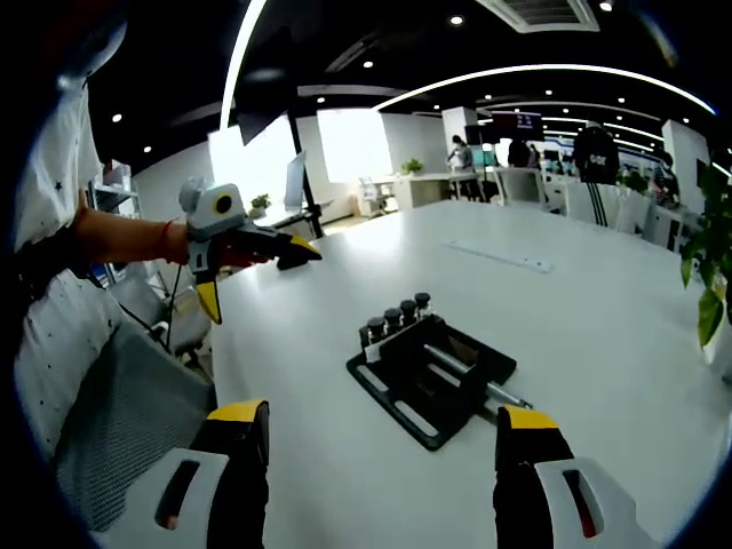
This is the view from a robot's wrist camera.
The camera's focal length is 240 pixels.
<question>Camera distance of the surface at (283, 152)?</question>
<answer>363.6 cm</answer>
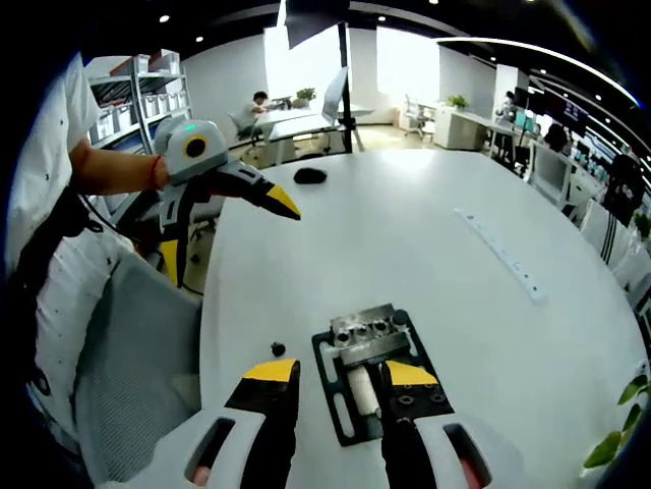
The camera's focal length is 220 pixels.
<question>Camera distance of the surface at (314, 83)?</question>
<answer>299.9 cm</answer>
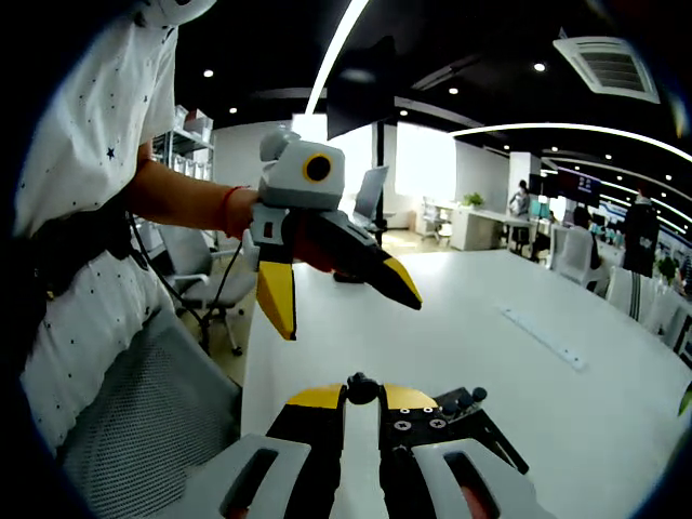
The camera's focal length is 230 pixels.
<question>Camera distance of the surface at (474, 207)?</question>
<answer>385.0 cm</answer>
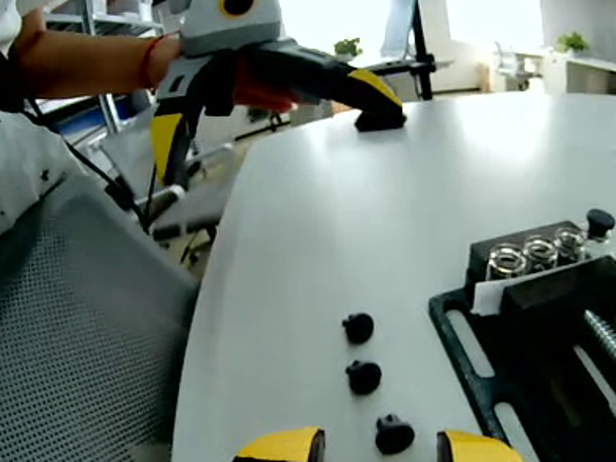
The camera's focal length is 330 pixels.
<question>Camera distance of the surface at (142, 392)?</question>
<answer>19.9 cm</answer>
